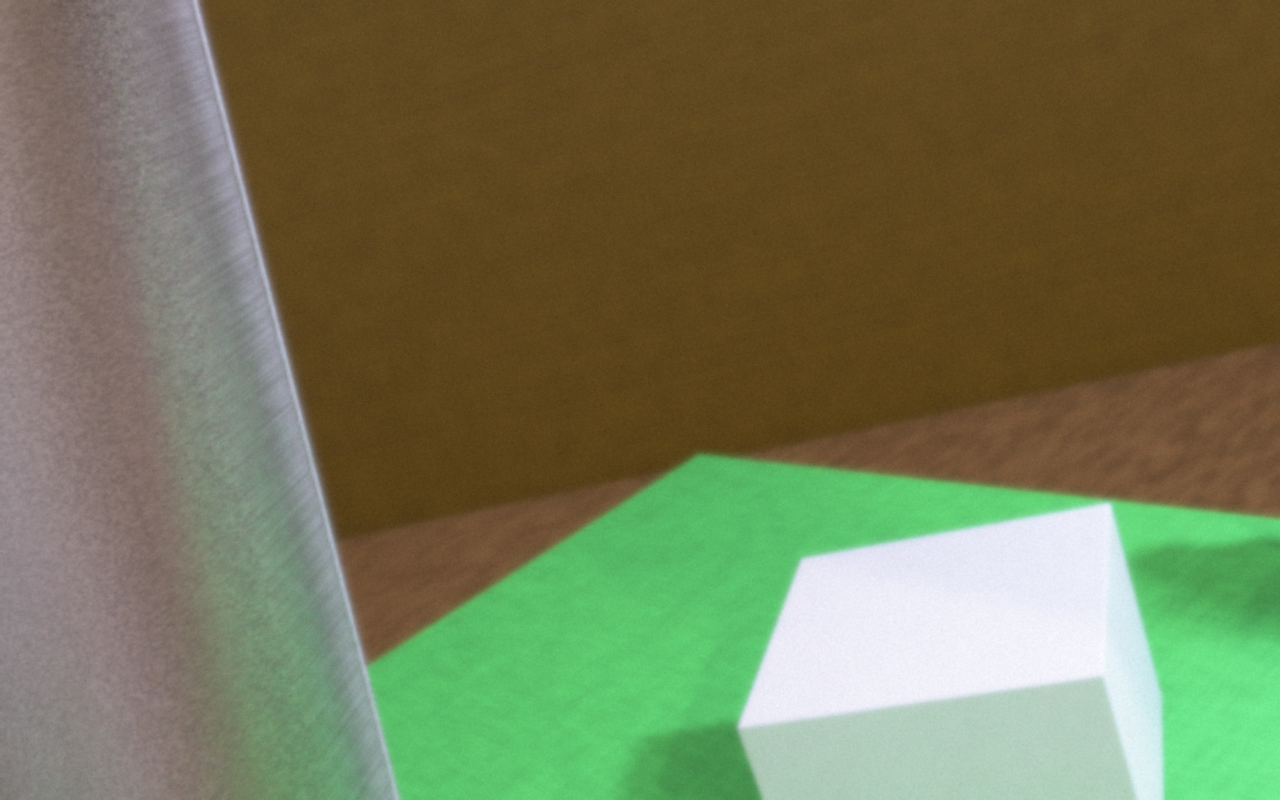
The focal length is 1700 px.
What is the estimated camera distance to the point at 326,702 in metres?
0.244

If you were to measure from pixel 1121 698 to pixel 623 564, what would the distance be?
0.483m

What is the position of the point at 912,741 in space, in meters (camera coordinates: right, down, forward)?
(0.099, 0.124, 0.619)

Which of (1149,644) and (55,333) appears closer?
(55,333)

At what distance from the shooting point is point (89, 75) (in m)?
0.204

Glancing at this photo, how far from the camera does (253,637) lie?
0.230 metres

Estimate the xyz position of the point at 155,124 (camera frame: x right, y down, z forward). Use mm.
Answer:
(-60, -34, 212)

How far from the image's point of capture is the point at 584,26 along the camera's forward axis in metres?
3.376

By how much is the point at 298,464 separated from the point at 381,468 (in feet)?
12.153

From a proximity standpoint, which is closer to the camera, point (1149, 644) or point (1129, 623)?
point (1129, 623)

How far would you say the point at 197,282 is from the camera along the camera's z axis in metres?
0.219

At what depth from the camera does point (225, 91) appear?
363.2 centimetres

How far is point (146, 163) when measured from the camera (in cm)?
21.1

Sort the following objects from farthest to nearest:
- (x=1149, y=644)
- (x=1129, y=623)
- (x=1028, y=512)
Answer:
(x=1028, y=512) → (x=1149, y=644) → (x=1129, y=623)

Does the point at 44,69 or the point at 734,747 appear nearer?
the point at 44,69

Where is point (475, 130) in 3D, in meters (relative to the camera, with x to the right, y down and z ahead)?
(-0.341, -0.558, 3.521)

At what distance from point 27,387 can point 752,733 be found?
0.464 m

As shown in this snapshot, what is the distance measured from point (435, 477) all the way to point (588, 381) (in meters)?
0.459

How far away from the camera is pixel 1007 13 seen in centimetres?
316.1

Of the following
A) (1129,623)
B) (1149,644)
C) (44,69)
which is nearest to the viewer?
(44,69)

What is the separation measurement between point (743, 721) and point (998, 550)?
13.8 centimetres

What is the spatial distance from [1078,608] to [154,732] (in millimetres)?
473

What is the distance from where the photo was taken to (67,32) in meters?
0.201
